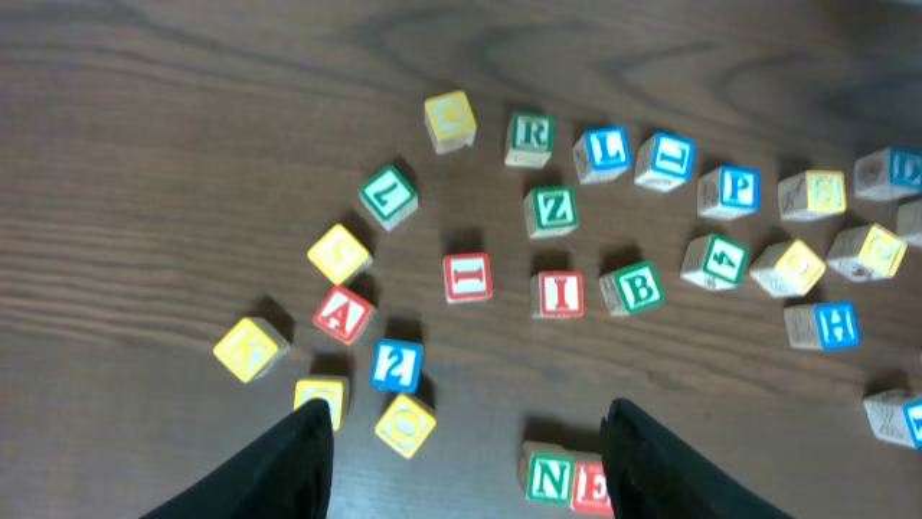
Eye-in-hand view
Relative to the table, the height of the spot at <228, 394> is 0 millimetres.
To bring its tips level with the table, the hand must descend 244 millimetres.
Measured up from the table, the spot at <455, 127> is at 30 millimetres.
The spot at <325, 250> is 30 millimetres above the table.
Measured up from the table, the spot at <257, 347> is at 30 millimetres.
